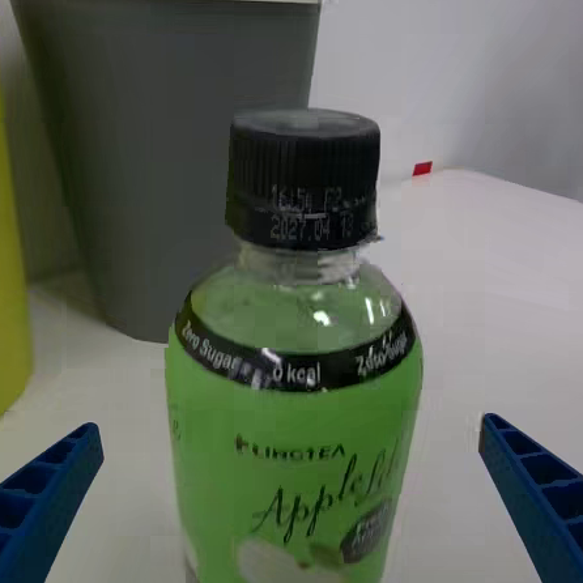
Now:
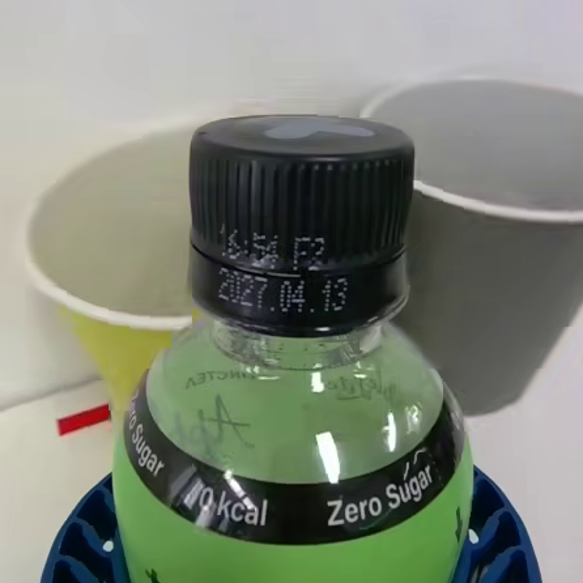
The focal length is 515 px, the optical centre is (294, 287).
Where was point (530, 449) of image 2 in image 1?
hidden
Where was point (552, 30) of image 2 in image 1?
out of view
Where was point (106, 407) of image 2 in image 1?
out of view
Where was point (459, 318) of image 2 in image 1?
[144, 179]
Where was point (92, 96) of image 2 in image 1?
out of view
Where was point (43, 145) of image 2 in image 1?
out of view
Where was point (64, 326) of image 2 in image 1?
out of view
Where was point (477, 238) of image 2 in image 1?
[119, 44]
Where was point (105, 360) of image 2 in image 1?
out of view
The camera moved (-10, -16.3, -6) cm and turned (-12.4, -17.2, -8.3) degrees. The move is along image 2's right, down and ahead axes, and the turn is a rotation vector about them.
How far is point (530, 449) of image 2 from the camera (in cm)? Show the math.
In image 1: hidden, so can't triangulate
Estimated depth: about 43.2 cm
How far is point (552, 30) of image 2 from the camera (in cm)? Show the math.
In image 1: out of view, so can't triangulate
Estimated depth: about 44.4 cm
